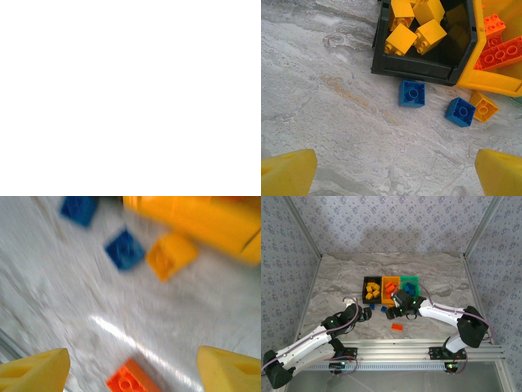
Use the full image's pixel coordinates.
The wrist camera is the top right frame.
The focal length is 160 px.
Along the approach direction, how far must the gripper still advance to reach the blue brick at (411, 94)? Approximately 0.136 metres.
Distance of the yellow-orange brick at (483, 107) from the gripper fingertips? Distance is 0.198 metres.
Do I correct left or right to get aligned with the blue brick at (411, 94)? Looks like right.
